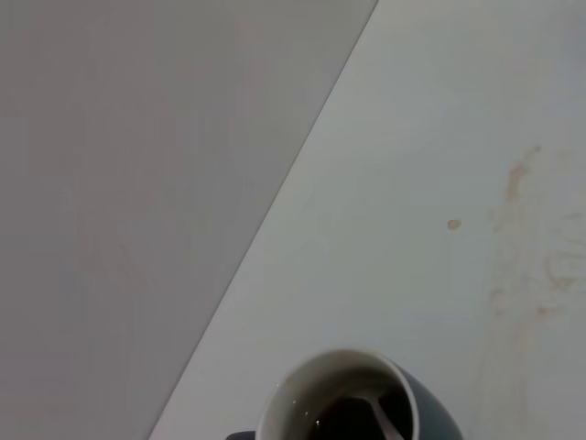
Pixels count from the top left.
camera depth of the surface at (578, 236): 35.9 centimetres
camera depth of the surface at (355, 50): 59.9 centimetres
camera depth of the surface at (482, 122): 45.5 centimetres
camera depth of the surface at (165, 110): 39.9 centimetres
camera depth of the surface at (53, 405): 35.4 centimetres
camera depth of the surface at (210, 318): 46.1 centimetres
